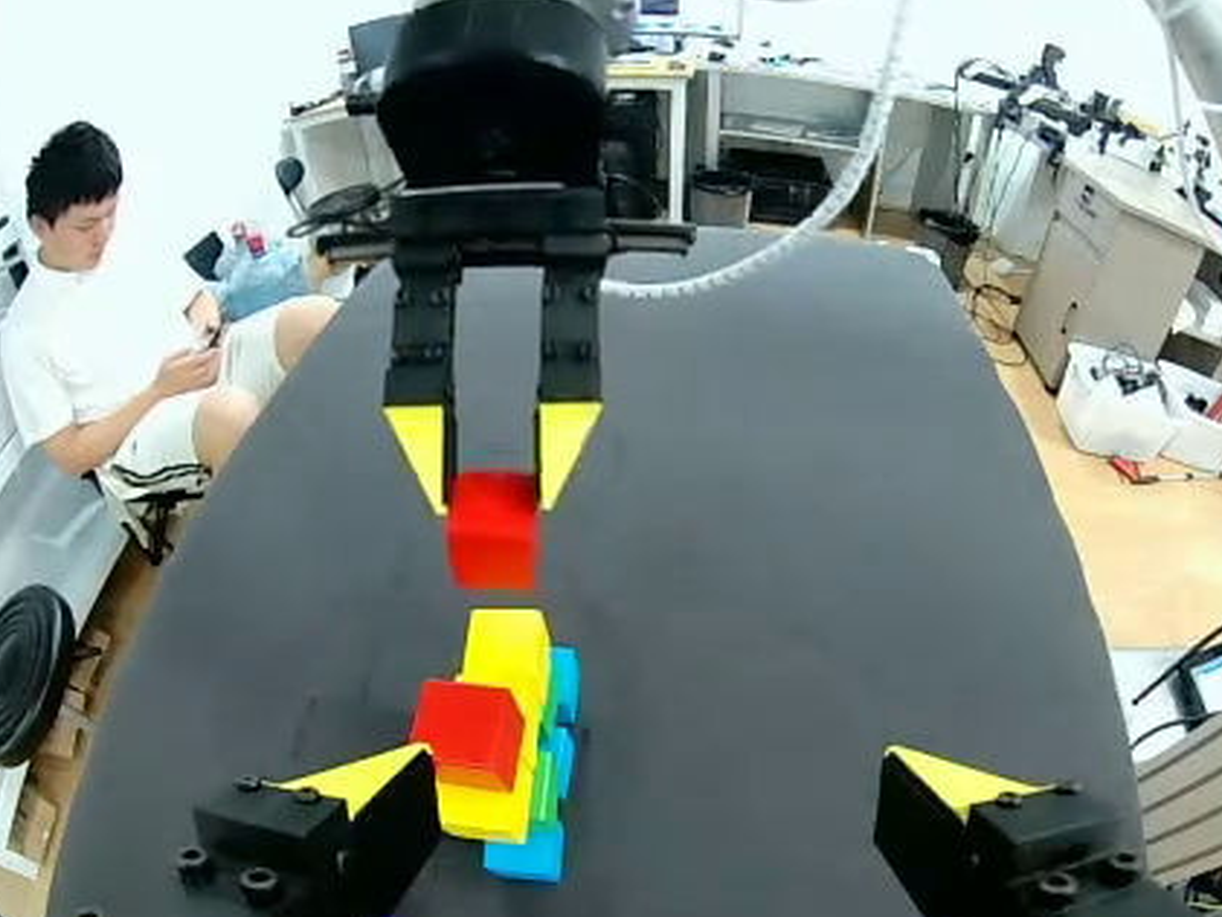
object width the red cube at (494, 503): 3.1 centimetres
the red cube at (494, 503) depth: 20.8 centimetres
